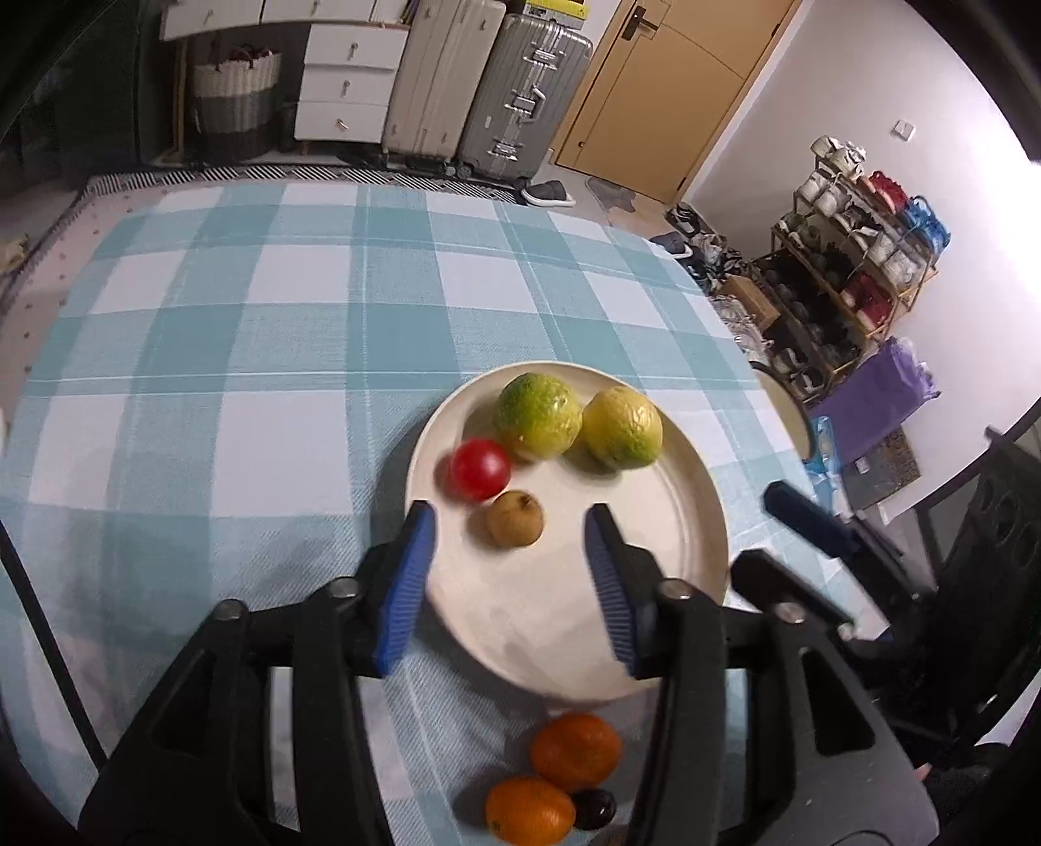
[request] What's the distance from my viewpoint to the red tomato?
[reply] 0.219 meters.
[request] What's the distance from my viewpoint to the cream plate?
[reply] 0.204 meters.
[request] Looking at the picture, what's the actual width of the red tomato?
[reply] 0.034 meters.
